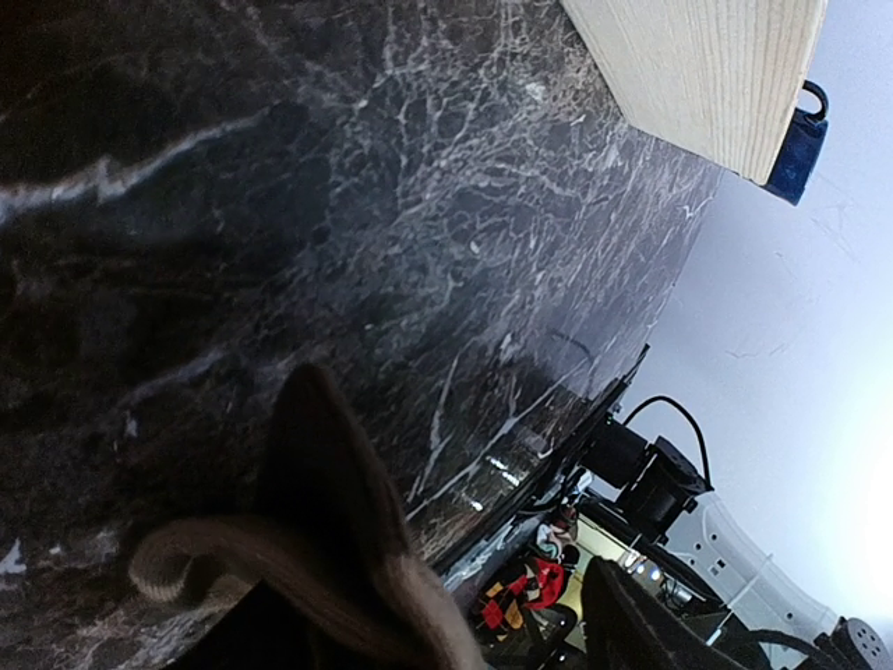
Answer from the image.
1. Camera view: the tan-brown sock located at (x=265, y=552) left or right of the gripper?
Left
